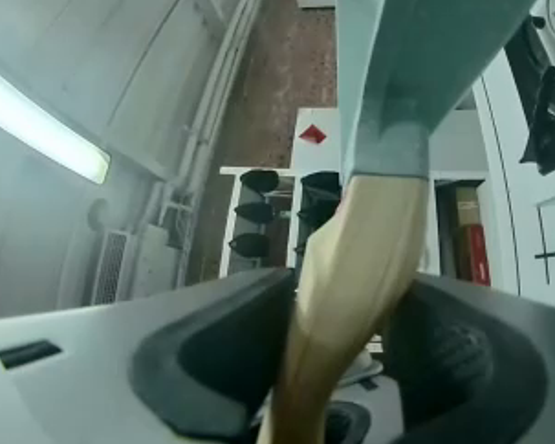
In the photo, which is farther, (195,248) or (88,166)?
(195,248)

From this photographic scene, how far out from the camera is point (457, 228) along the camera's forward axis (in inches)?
64.88

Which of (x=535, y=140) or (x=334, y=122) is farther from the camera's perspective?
(x=334, y=122)

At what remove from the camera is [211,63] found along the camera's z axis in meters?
2.922

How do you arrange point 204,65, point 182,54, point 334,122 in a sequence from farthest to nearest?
point 204,65
point 182,54
point 334,122

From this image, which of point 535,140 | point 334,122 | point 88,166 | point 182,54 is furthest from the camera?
point 182,54

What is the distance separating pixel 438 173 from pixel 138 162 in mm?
2112

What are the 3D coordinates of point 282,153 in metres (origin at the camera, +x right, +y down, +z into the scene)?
(0.040, -0.629, 2.539)

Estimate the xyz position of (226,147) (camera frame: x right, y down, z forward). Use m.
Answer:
(-0.523, -0.711, 2.708)

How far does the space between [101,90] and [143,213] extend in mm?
971

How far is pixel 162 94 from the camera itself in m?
2.310

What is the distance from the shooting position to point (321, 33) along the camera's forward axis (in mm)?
2728

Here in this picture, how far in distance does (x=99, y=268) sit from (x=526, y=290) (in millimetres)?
2139

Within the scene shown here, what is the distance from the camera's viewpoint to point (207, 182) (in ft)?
8.783

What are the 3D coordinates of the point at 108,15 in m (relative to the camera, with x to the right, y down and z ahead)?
(-1.323, -1.359, 1.563)

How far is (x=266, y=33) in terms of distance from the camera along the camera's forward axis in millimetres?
2941

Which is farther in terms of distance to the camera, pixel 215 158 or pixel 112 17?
pixel 215 158

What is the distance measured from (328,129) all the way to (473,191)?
1.111m

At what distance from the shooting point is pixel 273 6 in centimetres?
303.0

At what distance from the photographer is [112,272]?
186.6cm

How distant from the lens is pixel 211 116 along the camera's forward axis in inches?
99.23

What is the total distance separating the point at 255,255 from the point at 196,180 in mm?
1080

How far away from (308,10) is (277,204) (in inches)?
103.19
